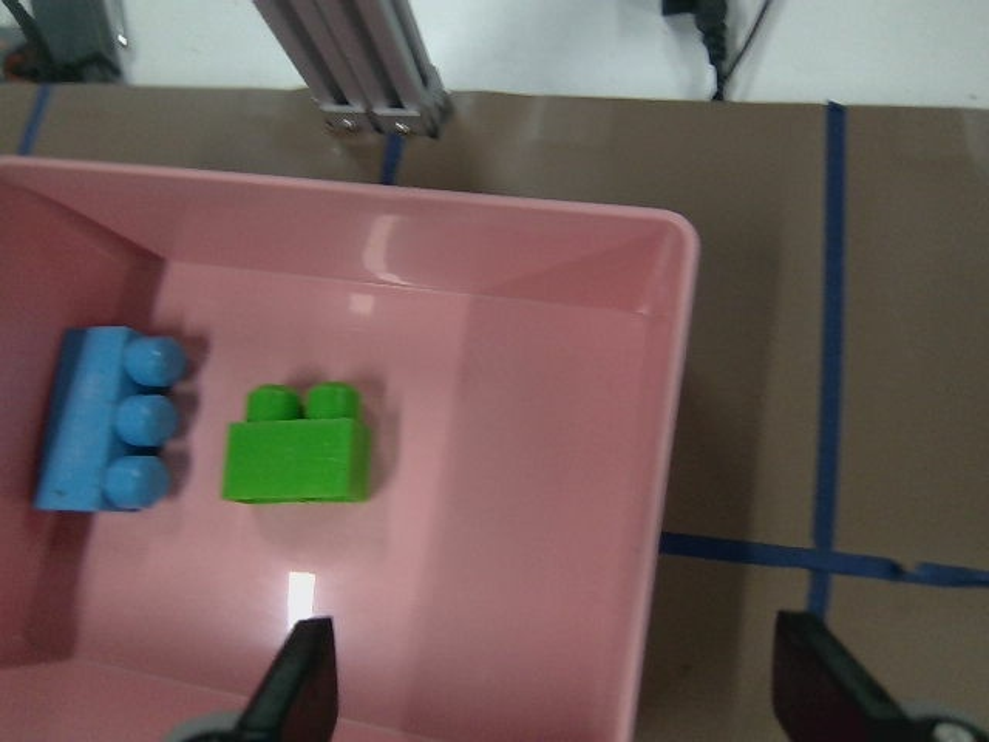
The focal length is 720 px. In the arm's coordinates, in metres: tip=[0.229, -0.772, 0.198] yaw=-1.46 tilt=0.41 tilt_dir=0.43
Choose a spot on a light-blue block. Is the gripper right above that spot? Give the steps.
Light-blue block: at (112, 418)
Spot straight below the gripper: (581, 601)
Gap right in the picture: about -0.231 m
Gap up in the picture: about 0.093 m
Picture right, in the arm's axes = (cos(yaw), sin(yaw)) = (cos(-1.46), sin(-1.46)) = (0.111, -0.994)
Picture up, in the arm's axes = (-sin(yaw), cos(yaw)) = (0.994, 0.111)
Move = gap right * picture right + gap up * picture up = -0.231 * (0.111, -0.994) + 0.093 * (0.994, 0.111) = (0.067, 0.240) m
Target = tip + move = (0.229, -0.772) + (0.067, 0.240) = (0.296, -0.532) m
Distance to move = sqrt(0.067^2 + 0.240^2) = 0.249 m
Lined up (within 0.02 m)? 0.249 >= 0.02, so no
